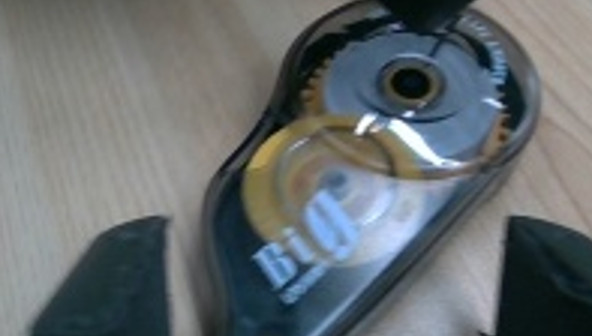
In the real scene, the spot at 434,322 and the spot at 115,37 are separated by 9.7cm, point to point.
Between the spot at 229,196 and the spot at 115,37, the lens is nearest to the spot at 229,196.
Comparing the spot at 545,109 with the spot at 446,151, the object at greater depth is the spot at 545,109.
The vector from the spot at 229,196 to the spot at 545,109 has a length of 7.2cm.
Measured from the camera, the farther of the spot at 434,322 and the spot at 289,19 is the spot at 289,19.
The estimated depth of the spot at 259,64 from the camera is 15.0cm.
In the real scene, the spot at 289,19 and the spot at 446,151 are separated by 6.0cm, point to point.
